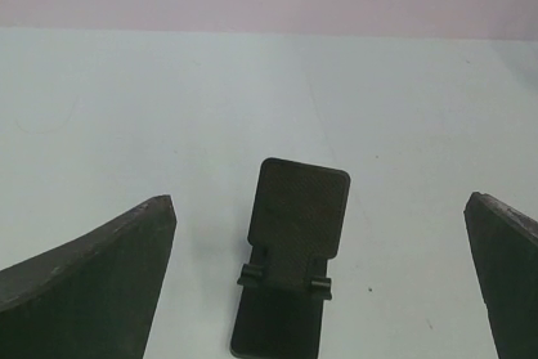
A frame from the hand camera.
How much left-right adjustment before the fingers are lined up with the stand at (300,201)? Left: 17 mm
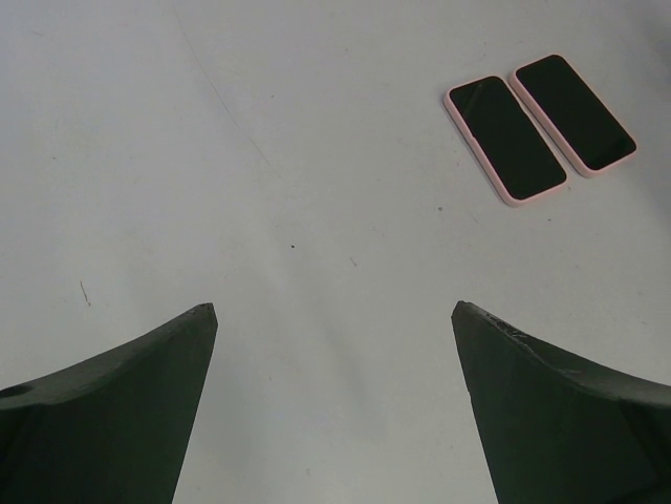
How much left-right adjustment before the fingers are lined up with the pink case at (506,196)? Right: 173 mm
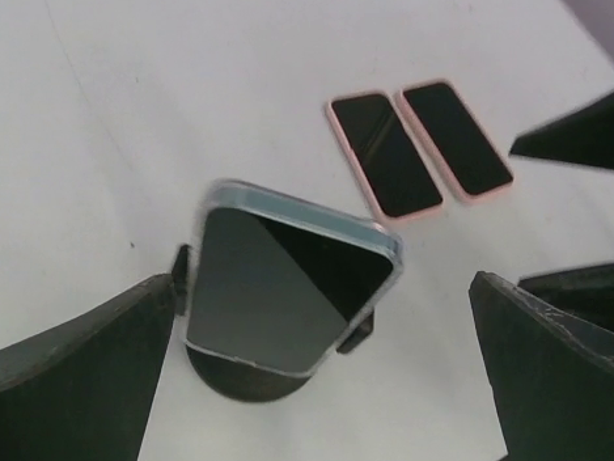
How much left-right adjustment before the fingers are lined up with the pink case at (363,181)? Right: 37 mm
